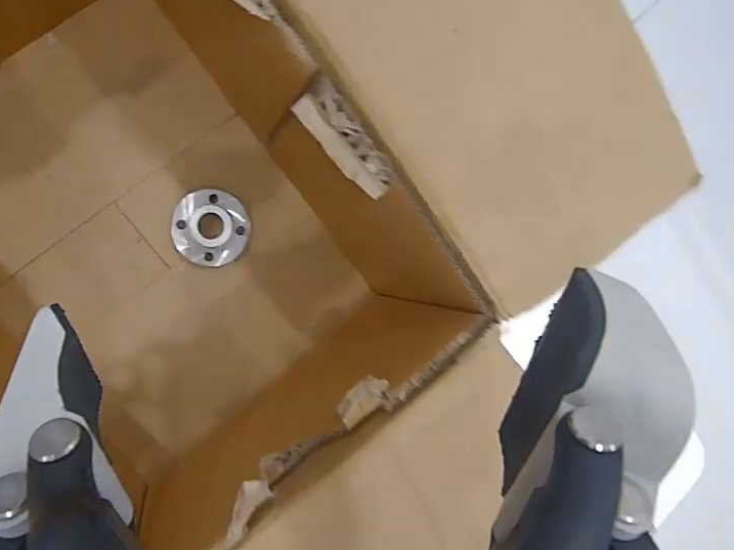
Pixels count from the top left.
Looking at the metal flange disc and the cardboard box, the one further back is the metal flange disc.
The distance of the cardboard box located at x=0, y=10 from the metal flange disc located at x=210, y=228 is about 178mm.
Side to side, the width of the metal flange disc is about 56mm.
